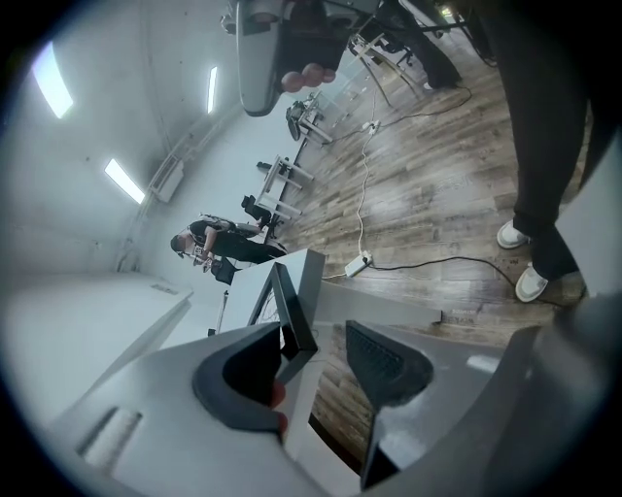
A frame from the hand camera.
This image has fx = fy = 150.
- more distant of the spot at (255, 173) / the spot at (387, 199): the spot at (255, 173)
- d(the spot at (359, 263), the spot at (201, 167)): 449 centimetres
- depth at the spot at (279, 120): 430 centimetres
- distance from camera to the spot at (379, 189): 110 centimetres
